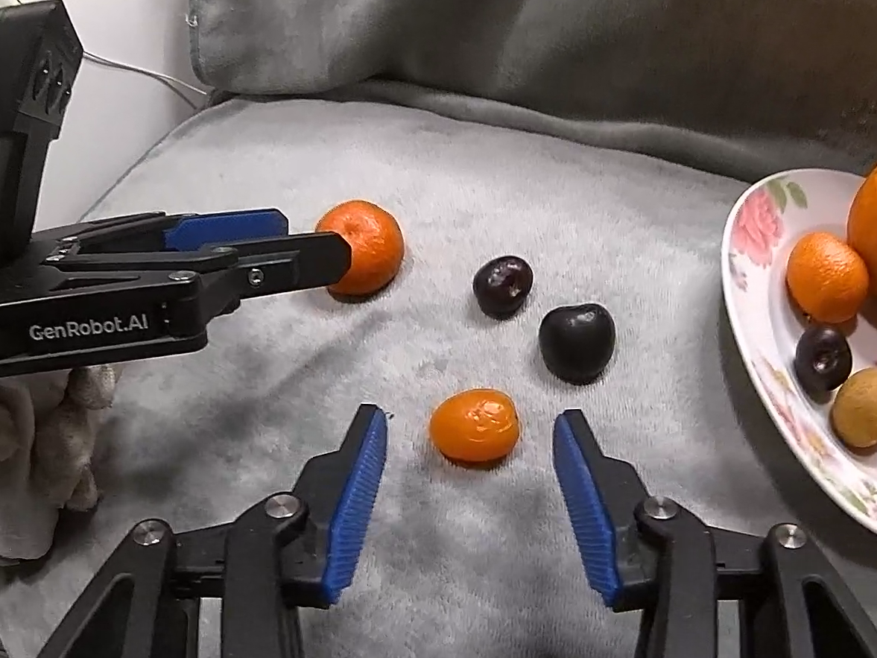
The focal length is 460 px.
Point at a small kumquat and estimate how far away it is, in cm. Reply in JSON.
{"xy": [475, 425], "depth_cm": 13.5}
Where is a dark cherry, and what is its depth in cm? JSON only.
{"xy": [823, 358], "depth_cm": 12.1}
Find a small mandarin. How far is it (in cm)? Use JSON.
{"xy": [826, 275], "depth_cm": 13.1}
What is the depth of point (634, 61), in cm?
20.7
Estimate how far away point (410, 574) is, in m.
0.120
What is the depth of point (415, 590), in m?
0.117
